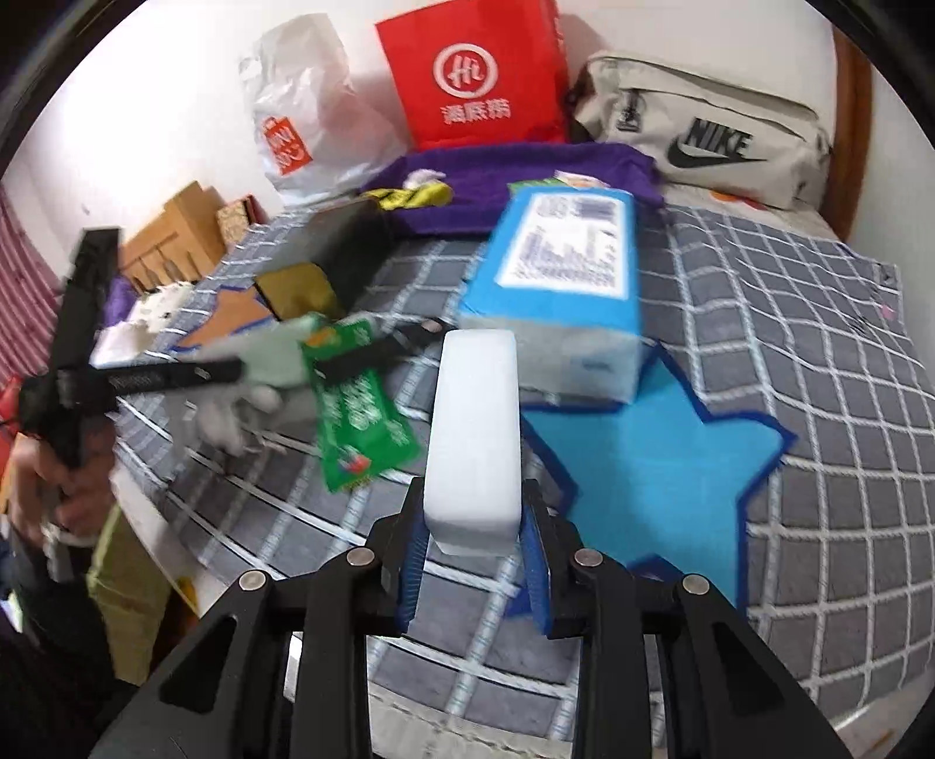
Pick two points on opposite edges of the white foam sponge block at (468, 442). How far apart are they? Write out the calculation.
True size ≈ 2.9 cm
Endpoints: (429, 442), (520, 442)
Apparent size = 520 - 429 = 91 px
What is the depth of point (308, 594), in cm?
6.2
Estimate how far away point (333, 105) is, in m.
0.35
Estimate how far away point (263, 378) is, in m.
0.23
